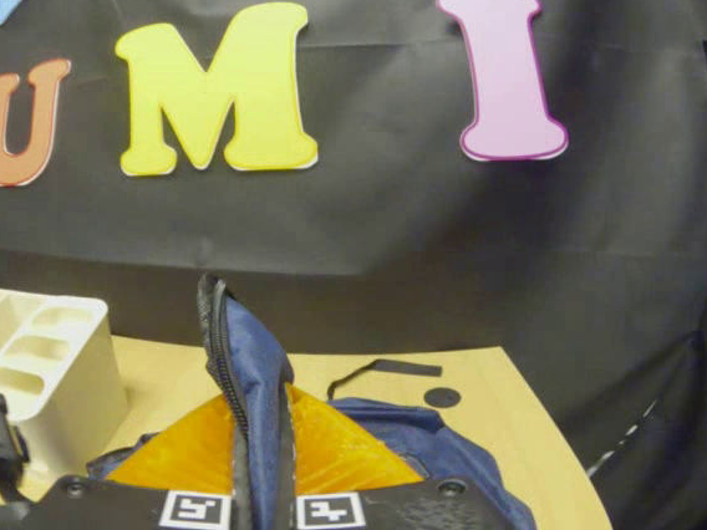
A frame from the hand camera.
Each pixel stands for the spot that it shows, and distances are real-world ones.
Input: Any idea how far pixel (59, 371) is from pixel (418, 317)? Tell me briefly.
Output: roughly 20.4 inches
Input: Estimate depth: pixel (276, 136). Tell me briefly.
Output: Looks like 22.5 inches.
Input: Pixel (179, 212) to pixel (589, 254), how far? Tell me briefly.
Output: Best guess: 26.3 inches.
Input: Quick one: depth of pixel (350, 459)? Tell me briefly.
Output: Depth: 3.7 inches.
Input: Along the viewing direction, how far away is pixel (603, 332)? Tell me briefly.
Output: It's roughly 23.9 inches from the lens.
